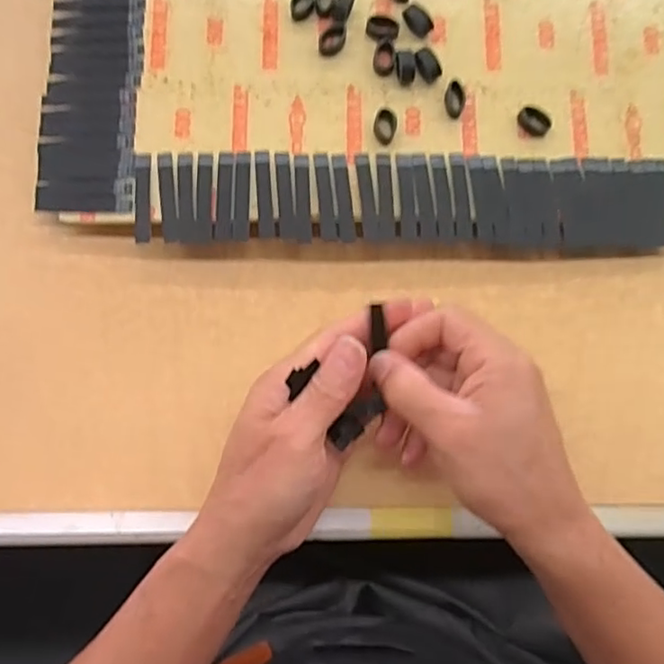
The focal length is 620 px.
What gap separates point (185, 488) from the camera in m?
0.357

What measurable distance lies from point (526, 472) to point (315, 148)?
232mm

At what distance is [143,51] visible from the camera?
1.304ft

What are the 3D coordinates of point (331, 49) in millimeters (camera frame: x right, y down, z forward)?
(0, -181, 399)

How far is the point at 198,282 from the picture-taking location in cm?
38.5

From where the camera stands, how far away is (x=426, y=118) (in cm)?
39.5

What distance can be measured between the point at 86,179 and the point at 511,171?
0.264 metres

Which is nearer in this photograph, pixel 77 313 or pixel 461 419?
pixel 461 419

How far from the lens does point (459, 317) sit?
11.94 inches

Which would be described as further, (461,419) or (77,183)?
(77,183)

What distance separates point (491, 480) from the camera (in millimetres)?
274

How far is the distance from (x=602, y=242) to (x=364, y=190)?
15.3 cm

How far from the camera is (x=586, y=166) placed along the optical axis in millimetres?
396

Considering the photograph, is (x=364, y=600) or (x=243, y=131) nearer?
(x=243, y=131)

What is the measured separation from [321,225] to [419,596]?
0.299 metres

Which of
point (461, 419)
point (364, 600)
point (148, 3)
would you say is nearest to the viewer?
point (461, 419)

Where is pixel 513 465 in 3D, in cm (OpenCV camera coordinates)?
(8.0, 5.9, 27.3)

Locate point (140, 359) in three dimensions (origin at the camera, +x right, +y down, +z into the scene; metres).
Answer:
(-0.118, 0.017, 0.378)

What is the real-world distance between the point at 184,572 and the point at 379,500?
0.119m

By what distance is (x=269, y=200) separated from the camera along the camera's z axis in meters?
0.375

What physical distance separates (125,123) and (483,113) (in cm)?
22.7

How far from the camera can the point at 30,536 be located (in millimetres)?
344

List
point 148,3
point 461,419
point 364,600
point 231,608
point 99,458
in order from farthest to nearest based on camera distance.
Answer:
point 364,600, point 148,3, point 99,458, point 231,608, point 461,419
